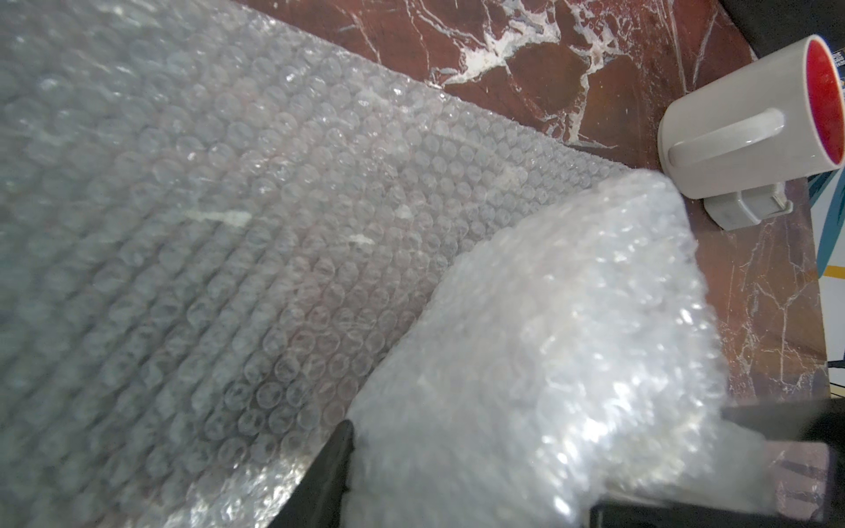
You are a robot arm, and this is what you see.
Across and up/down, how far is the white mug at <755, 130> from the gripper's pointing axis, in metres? 0.210 metres right, then 0.074 metres up
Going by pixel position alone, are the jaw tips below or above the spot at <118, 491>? Above
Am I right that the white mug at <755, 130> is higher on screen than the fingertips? Yes
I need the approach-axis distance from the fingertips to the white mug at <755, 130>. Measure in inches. Around 5.4 inches
